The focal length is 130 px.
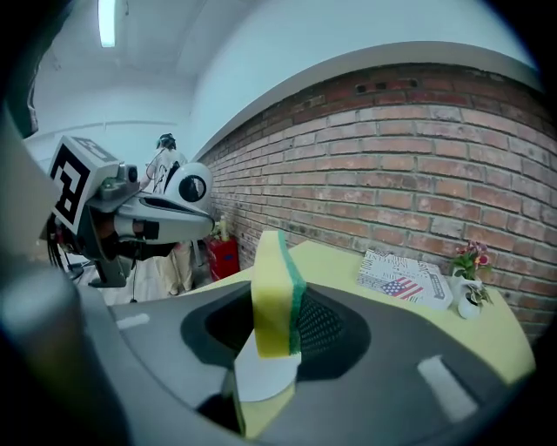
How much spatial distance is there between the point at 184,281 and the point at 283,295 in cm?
159.6

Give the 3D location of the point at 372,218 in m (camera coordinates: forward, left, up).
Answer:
(0.390, -0.314, 0.001)

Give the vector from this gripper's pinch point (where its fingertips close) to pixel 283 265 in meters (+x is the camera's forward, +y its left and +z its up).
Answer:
(-0.015, -0.010, 0.019)

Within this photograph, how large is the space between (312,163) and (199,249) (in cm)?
213.2

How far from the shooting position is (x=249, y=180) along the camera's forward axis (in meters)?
0.854

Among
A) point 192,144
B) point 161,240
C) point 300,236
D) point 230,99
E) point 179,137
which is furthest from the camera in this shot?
point 179,137

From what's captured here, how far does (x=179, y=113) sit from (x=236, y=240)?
2354 millimetres

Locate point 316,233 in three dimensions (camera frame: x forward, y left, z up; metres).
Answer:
(0.555, -0.163, -0.067)

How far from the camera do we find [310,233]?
1.891 ft

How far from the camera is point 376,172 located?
1.174 feet

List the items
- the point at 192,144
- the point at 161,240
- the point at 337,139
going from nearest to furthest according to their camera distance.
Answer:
the point at 161,240 → the point at 337,139 → the point at 192,144

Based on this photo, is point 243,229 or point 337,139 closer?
point 337,139

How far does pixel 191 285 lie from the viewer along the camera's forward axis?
1164 mm

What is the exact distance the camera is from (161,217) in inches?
3.99

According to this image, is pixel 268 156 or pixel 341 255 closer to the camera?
pixel 341 255

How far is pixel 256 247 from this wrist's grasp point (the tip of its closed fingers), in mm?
826

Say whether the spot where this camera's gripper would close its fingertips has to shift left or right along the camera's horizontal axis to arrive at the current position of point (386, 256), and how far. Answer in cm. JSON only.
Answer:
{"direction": "right", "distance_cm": 35.0}

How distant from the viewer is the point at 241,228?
1.015m

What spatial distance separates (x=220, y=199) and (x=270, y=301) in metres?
1.336

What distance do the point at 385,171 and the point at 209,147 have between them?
4.928ft

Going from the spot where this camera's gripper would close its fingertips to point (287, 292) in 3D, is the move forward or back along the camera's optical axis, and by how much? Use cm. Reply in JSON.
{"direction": "back", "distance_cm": 3.6}

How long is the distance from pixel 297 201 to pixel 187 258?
4.146 ft

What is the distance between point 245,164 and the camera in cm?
86.2

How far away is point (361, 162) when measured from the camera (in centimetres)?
38.6

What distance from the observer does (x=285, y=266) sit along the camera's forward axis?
91 millimetres

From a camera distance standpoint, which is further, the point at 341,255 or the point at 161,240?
the point at 341,255

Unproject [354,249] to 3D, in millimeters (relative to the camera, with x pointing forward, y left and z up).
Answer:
(443, -282, -116)
